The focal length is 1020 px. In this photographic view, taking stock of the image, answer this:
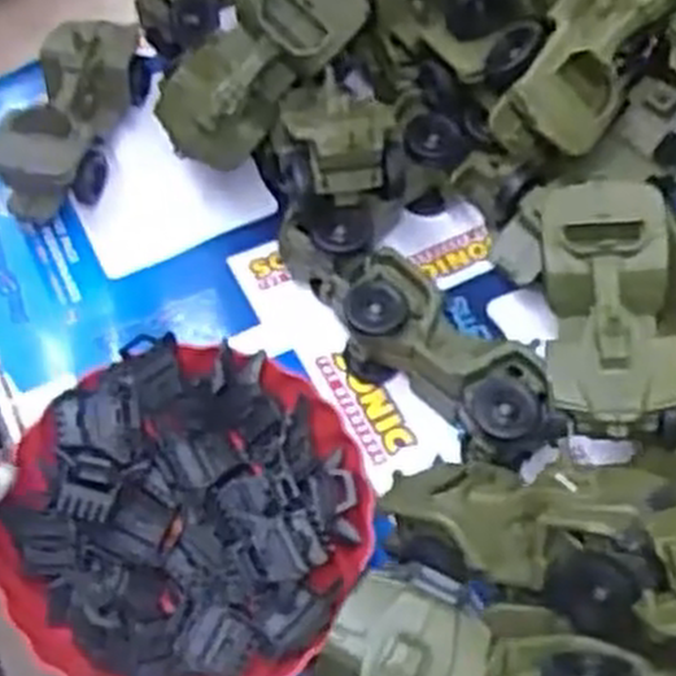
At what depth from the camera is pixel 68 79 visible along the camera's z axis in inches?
32.62

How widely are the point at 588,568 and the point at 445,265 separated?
31.8 centimetres

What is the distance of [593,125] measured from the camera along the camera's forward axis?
0.73m

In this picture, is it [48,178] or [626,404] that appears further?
[48,178]

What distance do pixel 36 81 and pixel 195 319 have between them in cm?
29.2

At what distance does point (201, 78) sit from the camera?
0.74 meters

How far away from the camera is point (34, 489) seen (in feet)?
2.24

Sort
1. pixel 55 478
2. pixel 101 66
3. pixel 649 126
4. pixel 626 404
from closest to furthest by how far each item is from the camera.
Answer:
1. pixel 626 404
2. pixel 55 478
3. pixel 649 126
4. pixel 101 66

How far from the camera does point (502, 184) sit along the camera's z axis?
0.76m

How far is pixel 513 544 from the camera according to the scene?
2.023 ft

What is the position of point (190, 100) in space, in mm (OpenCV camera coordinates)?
(-107, -172, 734)

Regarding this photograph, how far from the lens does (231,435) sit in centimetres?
71.5

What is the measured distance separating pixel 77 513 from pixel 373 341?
23.1cm

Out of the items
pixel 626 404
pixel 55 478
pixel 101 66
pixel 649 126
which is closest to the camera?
pixel 626 404

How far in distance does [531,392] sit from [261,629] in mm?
231

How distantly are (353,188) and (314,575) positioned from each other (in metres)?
0.27

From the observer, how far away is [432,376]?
2.331 ft

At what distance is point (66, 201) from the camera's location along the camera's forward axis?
822 millimetres

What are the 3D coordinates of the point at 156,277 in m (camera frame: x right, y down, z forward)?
(-0.145, -0.049, 0.812)

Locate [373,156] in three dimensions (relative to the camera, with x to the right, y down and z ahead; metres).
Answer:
(0.024, -0.126, 0.711)

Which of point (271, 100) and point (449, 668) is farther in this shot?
point (271, 100)

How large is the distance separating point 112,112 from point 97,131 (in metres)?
0.03

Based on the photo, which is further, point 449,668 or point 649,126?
point 649,126
